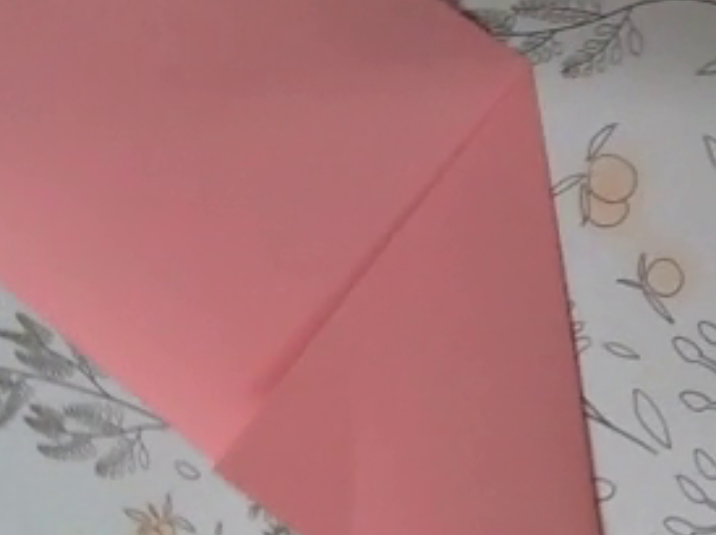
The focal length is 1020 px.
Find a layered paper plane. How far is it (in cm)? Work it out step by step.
Location: (233, 152)
Endpoints: (228, 476), (532, 90)
Size in the image = √((532 - 228)² + (476 - 90)²) = 491 px
True size ≈ 8.9 cm
Distance from the camera = focal length × true size / size in the image = 1020 × 8.9 / 491 = 18.5 cm
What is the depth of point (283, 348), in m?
0.195
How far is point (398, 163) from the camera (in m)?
0.197
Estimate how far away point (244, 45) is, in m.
0.200
